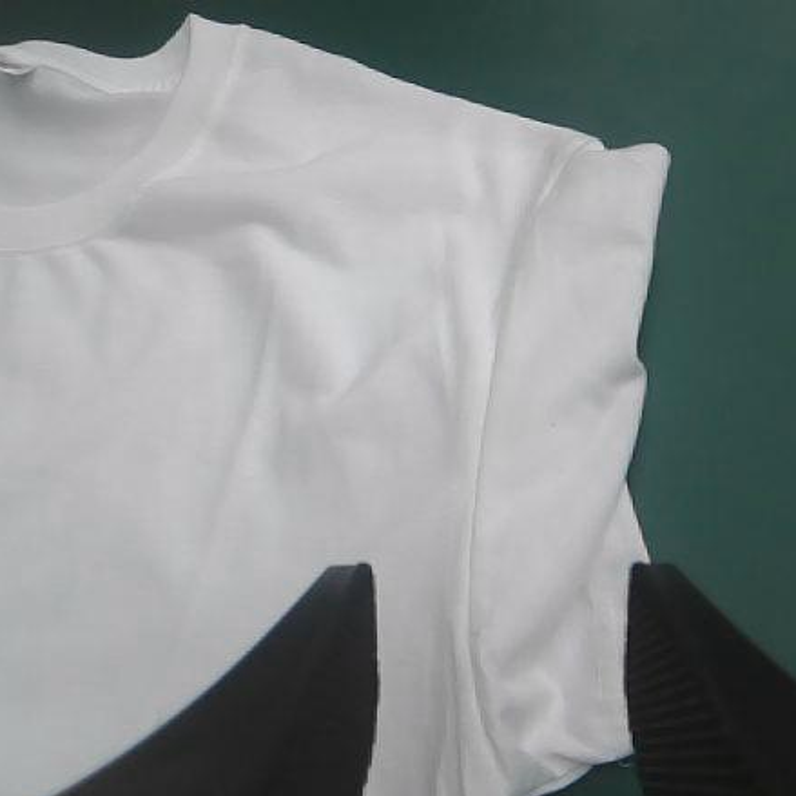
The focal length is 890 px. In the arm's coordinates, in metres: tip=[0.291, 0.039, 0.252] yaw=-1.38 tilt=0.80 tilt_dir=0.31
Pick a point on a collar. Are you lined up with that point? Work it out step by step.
Collar: at (106, 200)
Going straight down, the gripper lands at: (547, 724)
Gap right in the picture: about -0.182 m
Gap up in the picture: about 0.205 m
Picture right, in the arm's axes = (cos(yaw), sin(yaw)) = (cos(-1.38), sin(-1.38)) = (0.190, -0.982)
Picture up, in the arm's axes = (-sin(yaw), cos(yaw)) = (0.982, 0.190)
Move = gap right * picture right + gap up * picture up = -0.182 * (0.190, -0.982) + 0.205 * (0.982, 0.190) = (0.167, 0.218) m
New position = tip + move = (0.291, 0.039) + (0.167, 0.218) = (0.458, 0.257) m
Length of the move = sqrt(0.167^2 + 0.218^2) = 0.275 m
Lined up (within 0.02 m)? 0.275 >= 0.02, so no
